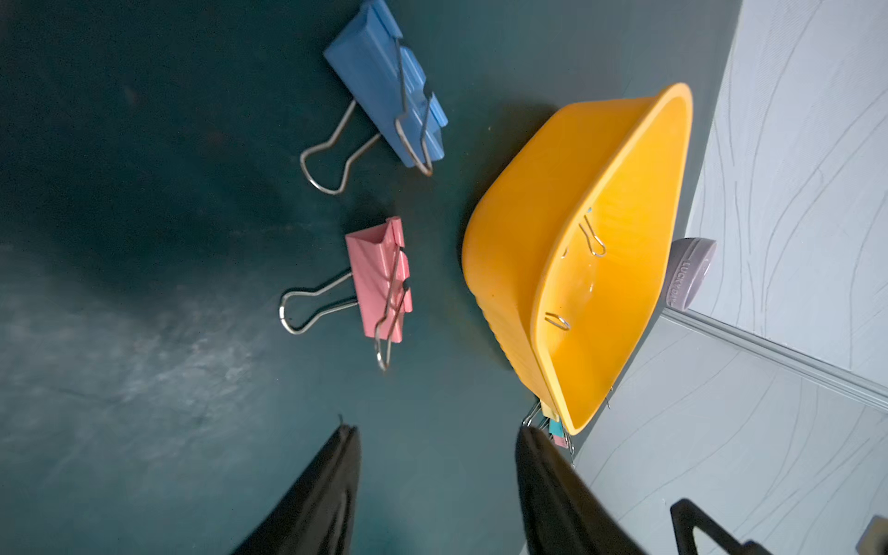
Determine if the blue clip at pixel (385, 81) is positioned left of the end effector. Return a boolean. True
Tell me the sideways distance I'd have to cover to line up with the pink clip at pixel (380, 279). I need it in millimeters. It's 26 millimeters left.
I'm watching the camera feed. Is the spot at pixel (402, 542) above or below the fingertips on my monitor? In the photo, the spot at pixel (402, 542) is below the fingertips.
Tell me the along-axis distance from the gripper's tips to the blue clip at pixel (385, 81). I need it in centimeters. 6.3 centimeters ahead.
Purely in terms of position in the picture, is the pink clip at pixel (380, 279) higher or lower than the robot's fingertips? In the picture, the pink clip at pixel (380, 279) appears higher than the robot's fingertips.
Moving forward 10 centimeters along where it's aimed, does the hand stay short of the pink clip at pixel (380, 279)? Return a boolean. False
